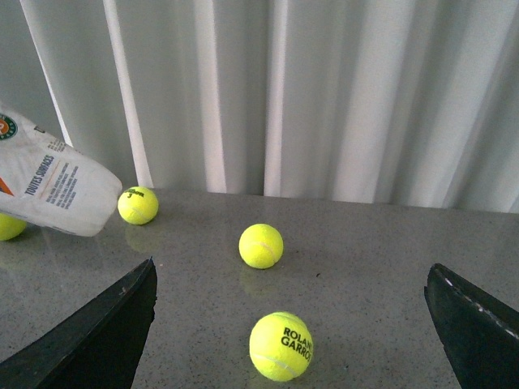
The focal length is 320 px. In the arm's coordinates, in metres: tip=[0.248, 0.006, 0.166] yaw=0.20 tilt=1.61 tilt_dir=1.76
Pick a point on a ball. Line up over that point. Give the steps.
Ball: at (280, 344)
Spot straight below the gripper: below the image
Error right in the image ≈ 0.009 m
Error up in the image ≈ 0.131 m
Image right, in the arm's axes = (cos(yaw), sin(yaw)) = (cos(0.20), sin(0.20)) = (0.980, 0.199)
Image up, in the arm's axes = (-sin(yaw), cos(yaw)) = (-0.199, 0.980)
Move = error right · image right + error up · image up = 0.009 · (0.980, 0.199) + 0.131 · (-0.199, 0.980) = (-0.017, 0.130) m
New position = tip + move = (0.248, 0.006) + (-0.017, 0.130) = (0.231, 0.136) m
Distance to move = √((-0.017)² + 0.130²) = 0.131 m
Lined up already (within 0.02 m)? 0.131 ≥ 0.02, so no
